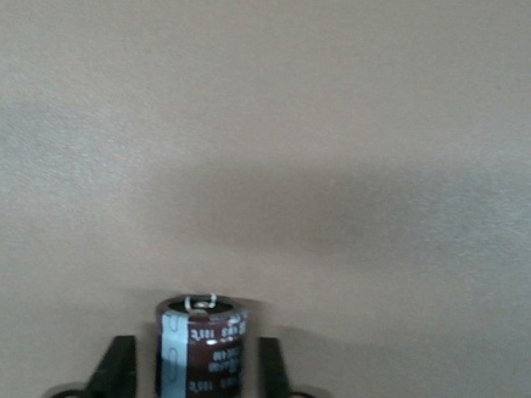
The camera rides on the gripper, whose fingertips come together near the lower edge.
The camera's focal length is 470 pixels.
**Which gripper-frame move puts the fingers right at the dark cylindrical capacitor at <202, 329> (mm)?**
right by 4 millimeters, then up by 25 millimeters, then back by 19 millimeters

